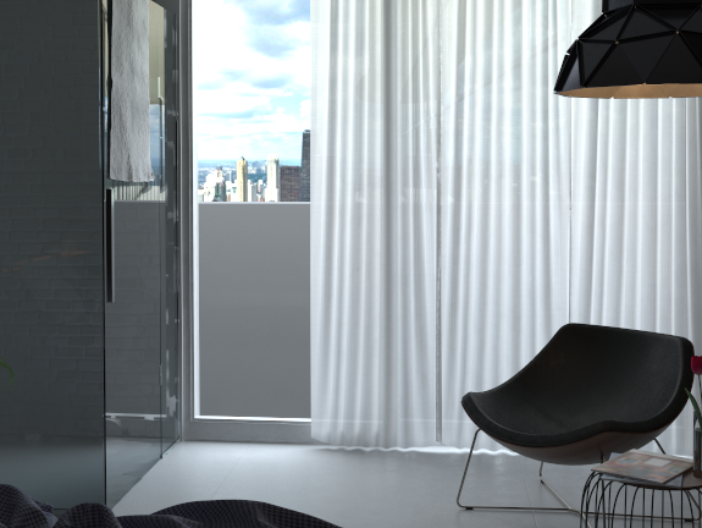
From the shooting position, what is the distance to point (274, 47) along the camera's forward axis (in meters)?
5.24

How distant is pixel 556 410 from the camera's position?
14.7 feet

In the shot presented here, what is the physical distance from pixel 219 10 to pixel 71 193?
5.14 feet

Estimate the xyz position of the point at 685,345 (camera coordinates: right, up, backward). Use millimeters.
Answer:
(1287, -310, -4228)

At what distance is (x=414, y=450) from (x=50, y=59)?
2.50 meters

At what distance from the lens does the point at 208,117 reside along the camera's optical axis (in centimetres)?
530

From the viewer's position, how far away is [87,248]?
13.5 feet

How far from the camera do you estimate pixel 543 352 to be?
4621 mm

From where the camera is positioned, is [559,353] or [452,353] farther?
[452,353]

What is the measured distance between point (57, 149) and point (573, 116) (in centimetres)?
236

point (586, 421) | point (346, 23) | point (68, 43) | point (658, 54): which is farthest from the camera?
point (346, 23)

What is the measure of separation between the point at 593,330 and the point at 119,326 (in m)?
1.97

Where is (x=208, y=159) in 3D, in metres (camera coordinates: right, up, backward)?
(-0.71, 0.52, -5.31)

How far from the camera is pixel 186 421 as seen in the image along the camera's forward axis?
538 cm

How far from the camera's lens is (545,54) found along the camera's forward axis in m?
4.97

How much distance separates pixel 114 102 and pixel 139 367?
118 centimetres

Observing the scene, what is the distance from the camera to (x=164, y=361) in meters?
5.06

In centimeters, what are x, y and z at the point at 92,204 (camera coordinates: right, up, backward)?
(-99, 23, -410)

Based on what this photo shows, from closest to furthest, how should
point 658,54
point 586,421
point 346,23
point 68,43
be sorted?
point 658,54 < point 68,43 < point 586,421 < point 346,23

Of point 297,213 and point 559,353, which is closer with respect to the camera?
point 559,353

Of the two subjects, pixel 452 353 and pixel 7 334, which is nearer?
pixel 7 334

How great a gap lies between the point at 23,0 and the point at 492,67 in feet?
7.08

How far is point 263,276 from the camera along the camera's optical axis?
5.34 m
